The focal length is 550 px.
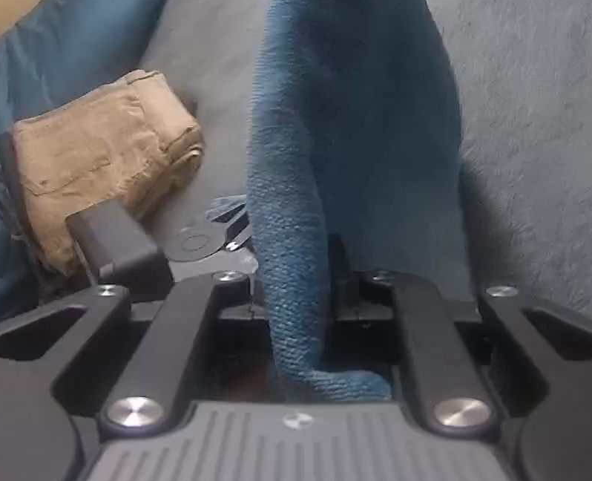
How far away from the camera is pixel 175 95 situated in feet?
2.440

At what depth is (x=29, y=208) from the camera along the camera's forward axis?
63.8 cm

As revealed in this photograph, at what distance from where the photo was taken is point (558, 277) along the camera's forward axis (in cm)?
28.4

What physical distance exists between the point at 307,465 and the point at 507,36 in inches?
14.82

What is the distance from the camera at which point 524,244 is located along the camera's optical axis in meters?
0.306

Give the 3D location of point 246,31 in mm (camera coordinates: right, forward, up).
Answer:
(-63, 659, 261)

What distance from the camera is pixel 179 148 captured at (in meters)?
0.633

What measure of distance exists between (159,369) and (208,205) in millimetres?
509

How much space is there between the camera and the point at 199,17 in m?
0.794

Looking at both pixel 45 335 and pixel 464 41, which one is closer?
pixel 45 335

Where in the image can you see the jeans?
(348, 79)

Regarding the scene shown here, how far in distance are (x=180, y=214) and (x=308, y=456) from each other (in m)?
0.568

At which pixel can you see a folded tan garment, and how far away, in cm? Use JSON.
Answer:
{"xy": [110, 148], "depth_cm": 66.3}

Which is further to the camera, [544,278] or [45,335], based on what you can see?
[544,278]

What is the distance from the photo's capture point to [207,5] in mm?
791

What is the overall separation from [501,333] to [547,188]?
25.7cm

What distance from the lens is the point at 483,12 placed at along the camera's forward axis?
0.382 metres

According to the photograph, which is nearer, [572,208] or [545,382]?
[545,382]

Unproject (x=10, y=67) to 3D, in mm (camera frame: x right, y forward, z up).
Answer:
(-550, 917, 306)
